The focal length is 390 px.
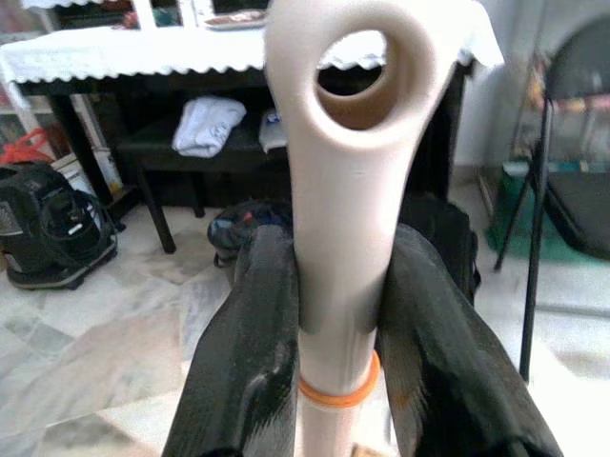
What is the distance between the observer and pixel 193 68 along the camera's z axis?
1.023m

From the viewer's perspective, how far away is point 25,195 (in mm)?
1134

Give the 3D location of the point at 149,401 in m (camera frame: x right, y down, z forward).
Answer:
(-0.384, 0.422, 0.929)

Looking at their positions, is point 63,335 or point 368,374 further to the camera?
point 63,335

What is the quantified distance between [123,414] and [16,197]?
0.708 m

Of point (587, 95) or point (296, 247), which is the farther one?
point (587, 95)

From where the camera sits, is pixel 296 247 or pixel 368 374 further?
pixel 368 374

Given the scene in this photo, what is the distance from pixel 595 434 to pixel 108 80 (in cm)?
146.4

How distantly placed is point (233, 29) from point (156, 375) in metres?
0.889

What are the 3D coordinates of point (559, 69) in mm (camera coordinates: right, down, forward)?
(526, -328, 823)

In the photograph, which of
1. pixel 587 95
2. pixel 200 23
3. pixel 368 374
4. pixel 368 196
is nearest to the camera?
pixel 368 196

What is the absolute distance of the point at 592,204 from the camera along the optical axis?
79.7cm

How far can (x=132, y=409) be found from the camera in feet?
3.003

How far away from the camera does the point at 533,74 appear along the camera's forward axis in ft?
3.947

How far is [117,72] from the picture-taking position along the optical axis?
3.578 ft

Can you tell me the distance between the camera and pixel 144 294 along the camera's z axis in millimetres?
1231

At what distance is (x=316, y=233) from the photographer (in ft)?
0.242

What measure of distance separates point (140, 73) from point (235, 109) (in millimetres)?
275

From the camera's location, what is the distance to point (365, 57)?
0.901m

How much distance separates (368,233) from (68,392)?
116.0 cm

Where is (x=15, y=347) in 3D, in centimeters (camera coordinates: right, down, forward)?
(-82.8, 34.4, 109.7)

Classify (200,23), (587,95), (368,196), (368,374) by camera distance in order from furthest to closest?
(200,23)
(587,95)
(368,374)
(368,196)
